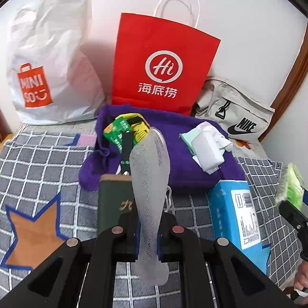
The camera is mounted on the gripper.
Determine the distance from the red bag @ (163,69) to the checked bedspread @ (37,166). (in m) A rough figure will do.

0.34 m

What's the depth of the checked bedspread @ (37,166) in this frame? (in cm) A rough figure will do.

23 cm

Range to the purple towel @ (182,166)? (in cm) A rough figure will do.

32 cm

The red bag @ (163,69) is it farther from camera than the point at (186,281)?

yes

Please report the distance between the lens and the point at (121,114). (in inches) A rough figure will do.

13 in

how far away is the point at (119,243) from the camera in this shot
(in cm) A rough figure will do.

6 cm

